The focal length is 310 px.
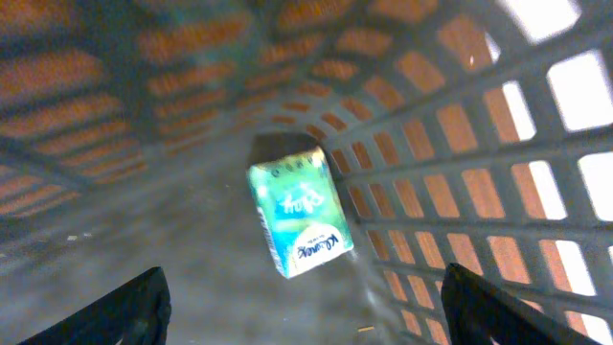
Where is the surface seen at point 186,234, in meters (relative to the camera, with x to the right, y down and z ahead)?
(-0.078, 0.039, 0.200)

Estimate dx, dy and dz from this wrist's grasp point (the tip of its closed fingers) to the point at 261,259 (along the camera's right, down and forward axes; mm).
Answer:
(-31, 26, 122)

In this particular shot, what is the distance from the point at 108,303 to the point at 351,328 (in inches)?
8.26

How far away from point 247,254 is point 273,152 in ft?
0.243

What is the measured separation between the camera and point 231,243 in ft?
0.689

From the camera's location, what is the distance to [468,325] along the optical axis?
0.080 meters

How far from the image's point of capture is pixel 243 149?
0.728 ft

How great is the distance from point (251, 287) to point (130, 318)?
0.469ft

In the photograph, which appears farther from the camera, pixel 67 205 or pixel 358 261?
pixel 358 261

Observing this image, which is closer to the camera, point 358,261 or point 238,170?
point 238,170

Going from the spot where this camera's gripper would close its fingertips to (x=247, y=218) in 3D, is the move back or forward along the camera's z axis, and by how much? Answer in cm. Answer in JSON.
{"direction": "forward", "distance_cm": 12.1}

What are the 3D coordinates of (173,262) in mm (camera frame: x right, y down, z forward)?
(-84, 56, 195)

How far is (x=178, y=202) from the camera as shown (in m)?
0.200

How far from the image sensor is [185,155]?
20.5 cm

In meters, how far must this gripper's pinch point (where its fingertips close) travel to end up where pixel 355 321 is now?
0.174

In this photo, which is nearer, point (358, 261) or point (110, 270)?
point (110, 270)

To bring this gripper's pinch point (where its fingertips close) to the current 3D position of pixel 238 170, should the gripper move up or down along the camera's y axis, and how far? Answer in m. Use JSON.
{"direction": "up", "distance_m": 0.036}

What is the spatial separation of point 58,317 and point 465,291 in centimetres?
20.6

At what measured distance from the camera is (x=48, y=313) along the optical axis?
0.168m

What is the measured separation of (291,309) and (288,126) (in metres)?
0.133

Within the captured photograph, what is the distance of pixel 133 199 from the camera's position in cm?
19.0

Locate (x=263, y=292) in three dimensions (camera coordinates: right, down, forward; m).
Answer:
(-0.030, 0.083, 0.216)

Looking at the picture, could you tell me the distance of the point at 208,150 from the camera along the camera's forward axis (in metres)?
0.212

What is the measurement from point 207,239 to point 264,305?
61 mm

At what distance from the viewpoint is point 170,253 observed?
19.5cm
